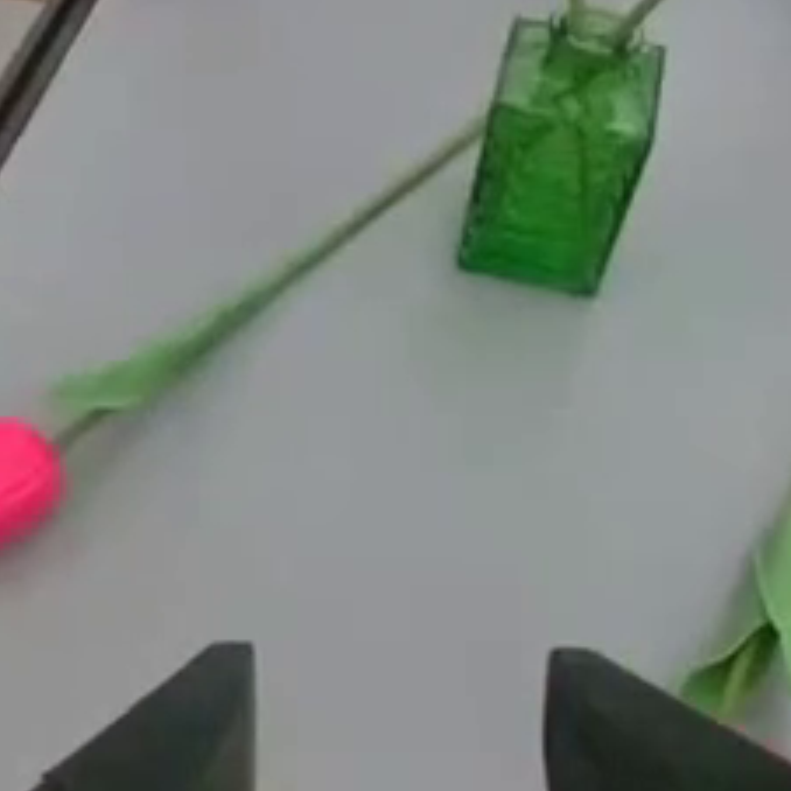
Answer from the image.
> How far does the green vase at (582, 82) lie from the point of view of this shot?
35.3 centimetres from the camera.
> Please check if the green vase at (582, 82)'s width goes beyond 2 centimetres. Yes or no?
yes
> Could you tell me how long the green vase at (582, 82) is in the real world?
close to 8.9 centimetres
